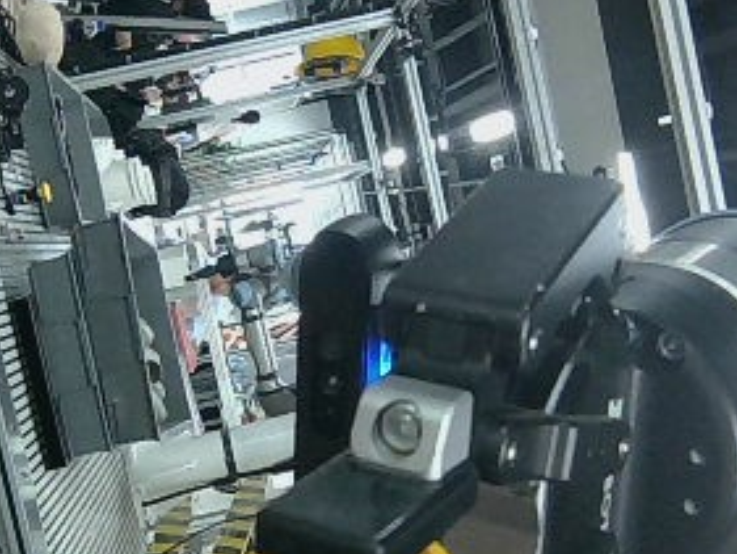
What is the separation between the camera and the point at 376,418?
20.4 cm

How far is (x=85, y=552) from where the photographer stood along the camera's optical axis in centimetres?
227.8

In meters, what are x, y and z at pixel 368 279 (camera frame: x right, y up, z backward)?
(0.000, -0.001, -0.332)

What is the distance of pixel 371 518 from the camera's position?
0.186m

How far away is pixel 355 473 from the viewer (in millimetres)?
201

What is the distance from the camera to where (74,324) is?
2.200m

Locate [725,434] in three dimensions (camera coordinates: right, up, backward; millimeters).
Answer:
(80, -36, -280)

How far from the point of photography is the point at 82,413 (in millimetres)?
2193

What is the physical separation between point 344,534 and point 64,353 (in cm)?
208.7

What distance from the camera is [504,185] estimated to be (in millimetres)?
252

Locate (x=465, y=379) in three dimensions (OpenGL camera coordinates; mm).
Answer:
(17, -18, -212)

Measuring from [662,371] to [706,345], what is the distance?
0.046 feet

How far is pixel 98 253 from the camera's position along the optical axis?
221.6 centimetres

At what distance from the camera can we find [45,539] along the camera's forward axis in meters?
1.956

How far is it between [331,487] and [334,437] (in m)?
0.151
